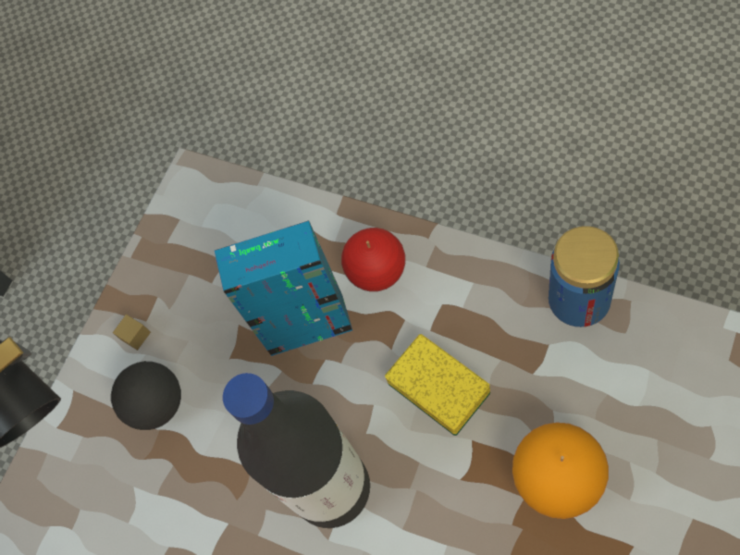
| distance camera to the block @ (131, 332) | 37.3 inches |
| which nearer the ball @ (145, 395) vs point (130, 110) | The ball @ (145, 395) |
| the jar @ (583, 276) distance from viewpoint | 31.9 inches |
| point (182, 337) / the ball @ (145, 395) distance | 4.0 inches |
